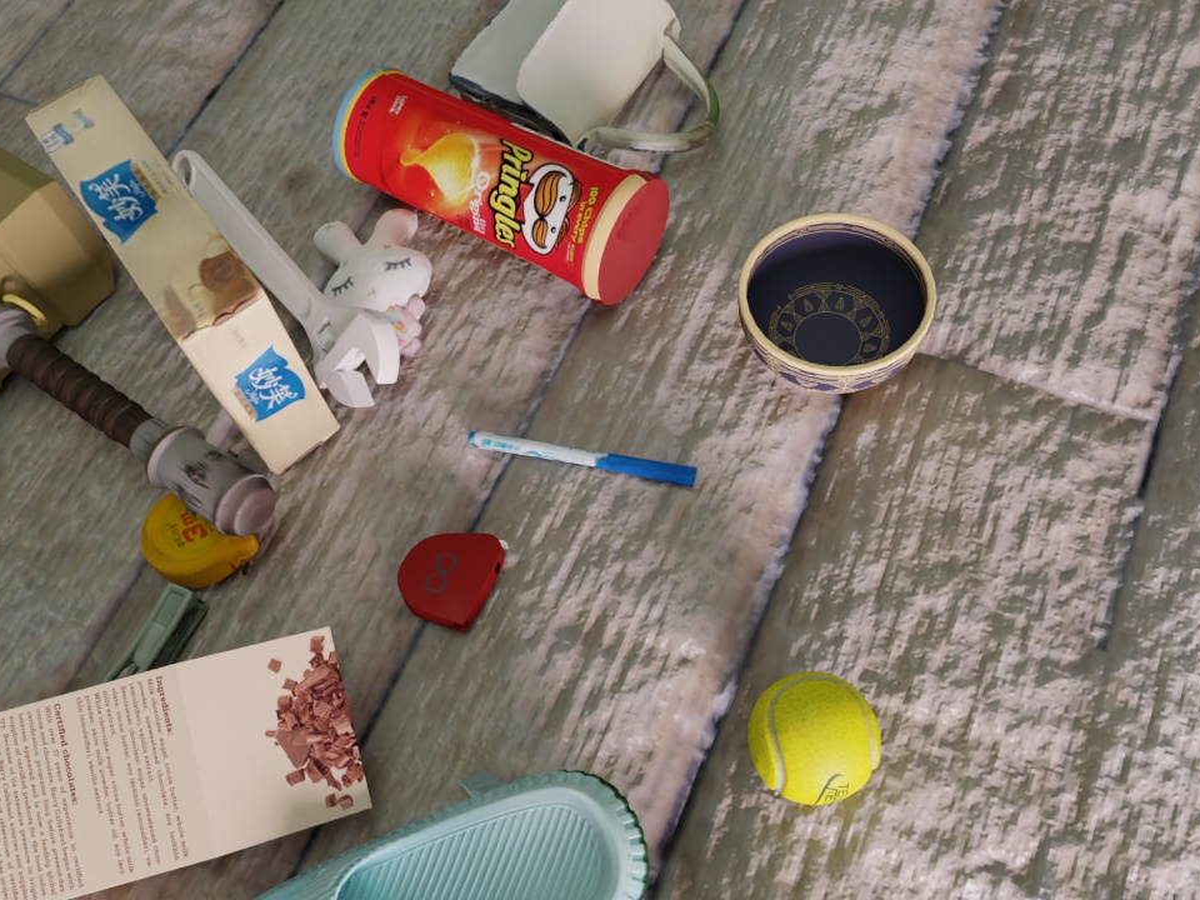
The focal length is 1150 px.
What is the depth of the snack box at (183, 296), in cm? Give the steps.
Opposite edges: (64, 96), (314, 450)
True size ≈ 26.2 cm
Size in the image = √((314 − 64)² + (450 − 96)²) = 433 px
Depth = focal length × true size / size in the image = 1150 × 26.2 / 433 = 69.6 cm
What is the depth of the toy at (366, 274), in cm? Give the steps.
Opposite edges: (404, 209), (404, 357)
True size ≈ 9.7 cm
Size in the image = 357 − 209 = 148 px
Depth = focal length × true size / size in the image = 1150 × 9.7 / 148 = 75.4 cm
